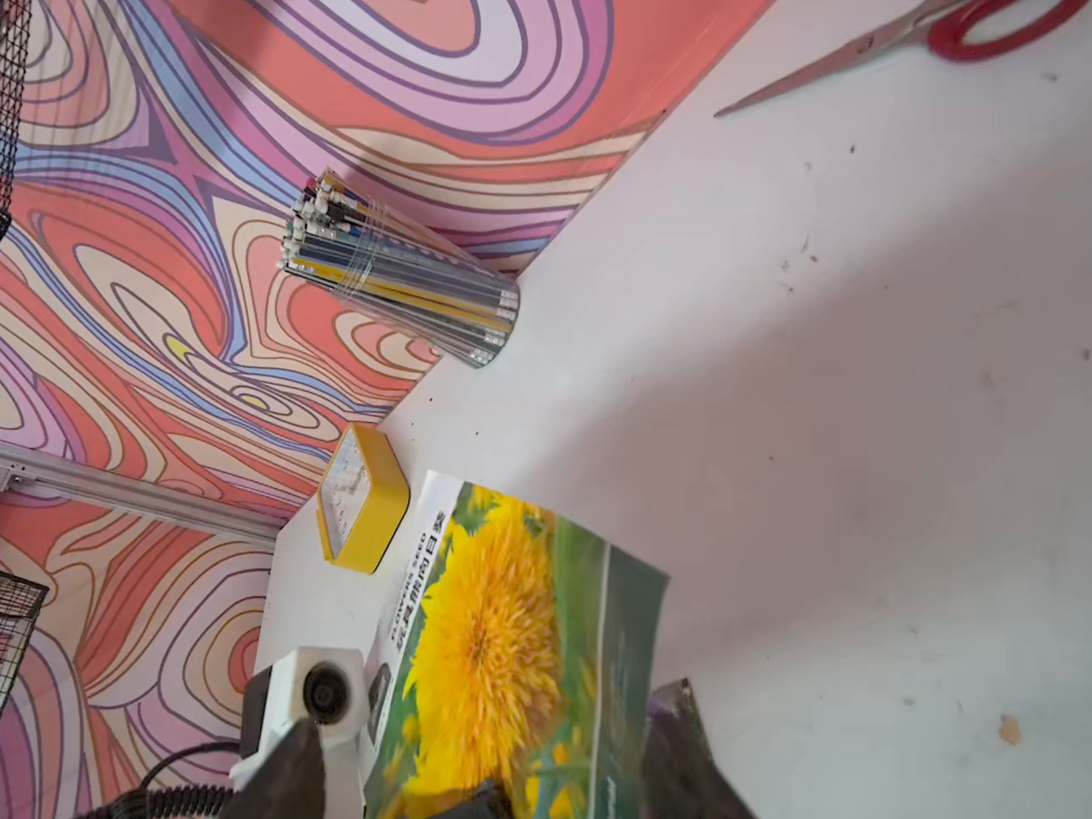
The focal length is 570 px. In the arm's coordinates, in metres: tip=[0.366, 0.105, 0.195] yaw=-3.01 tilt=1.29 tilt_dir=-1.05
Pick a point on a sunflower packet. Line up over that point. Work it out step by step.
Sunflower packet: pixel (518, 624)
Going straight down, the gripper lands at: (935, 809)
Offset right in the picture: about -0.048 m
Offset up in the picture: about 0.041 m
Picture right, in the arm's axes = (cos(yaw), sin(yaw)) = (cos(-3.01), sin(-3.01)) = (-0.991, -0.131)
Picture up, in the arm's axes = (-sin(yaw), cos(yaw)) = (0.131, -0.991)
Move = offset right * picture right + offset up * picture up = -0.048 * (-0.991, -0.131) + 0.041 * (0.131, -0.991) = (0.053, -0.034) m
New position = tip + move = (0.366, 0.105) + (0.053, -0.034) = (0.419, 0.071) m
Distance to move = sqrt(0.053^2 + (-0.034)^2) = 0.063 m
Already lined up (within 0.02 m)? 0.063 >= 0.02, so no
